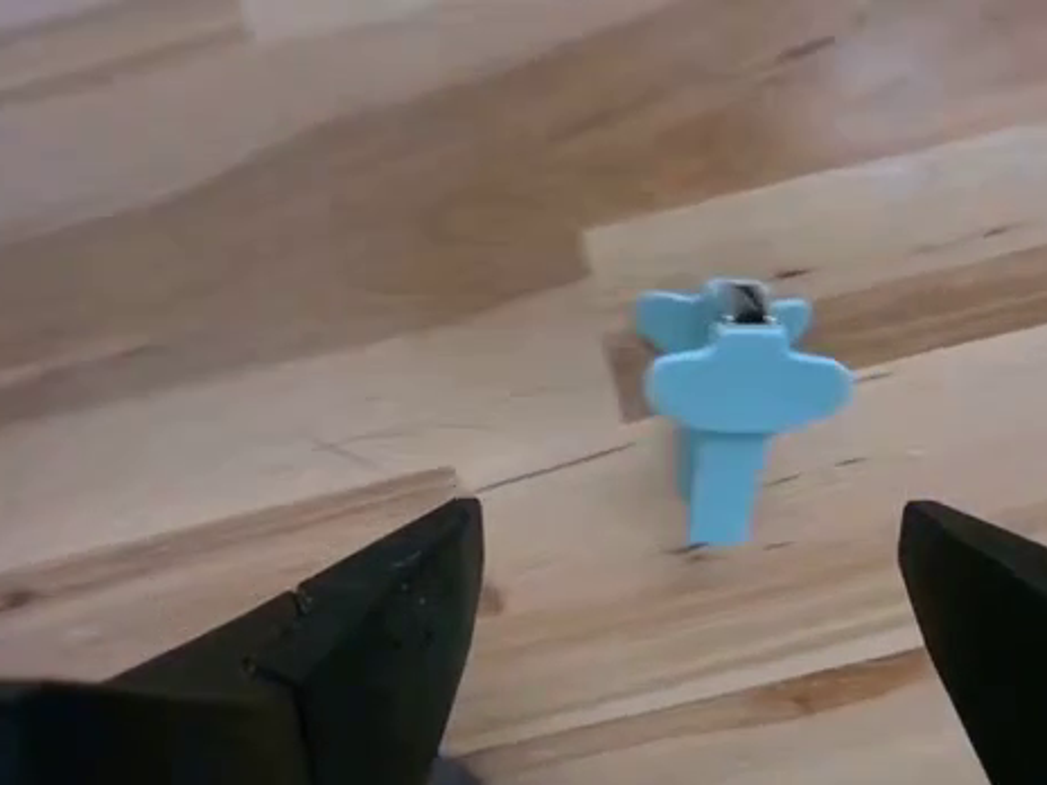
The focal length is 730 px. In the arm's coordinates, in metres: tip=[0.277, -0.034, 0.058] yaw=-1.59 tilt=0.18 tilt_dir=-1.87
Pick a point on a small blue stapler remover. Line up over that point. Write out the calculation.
Small blue stapler remover: at (729, 402)
Where the gripper would land: (624, 398)
Error right in the picture ≈ 0.015 m
Error up in the picture ≈ 0.009 m
Picture right, in the arm's axes = (cos(yaw), sin(yaw)) = (cos(-1.59), sin(-1.59)) = (-0.019, -1.000)
Picture up, in the arm's axes = (-sin(yaw), cos(yaw)) = (1.000, -0.019)
Move = error right · picture right + error up · picture up = 0.015 · (-0.019, -1.000) + 0.009 · (1.000, -0.019) = (0.009, -0.015) m
New position = tip + move = (0.277, -0.034) + (0.009, -0.015) = (0.286, -0.049) m
Distance to move = √(0.009² + (-0.015)²) = 0.017 m
Lined up before moving (within 0.02 m)? 0.017 < 0.02, so yes
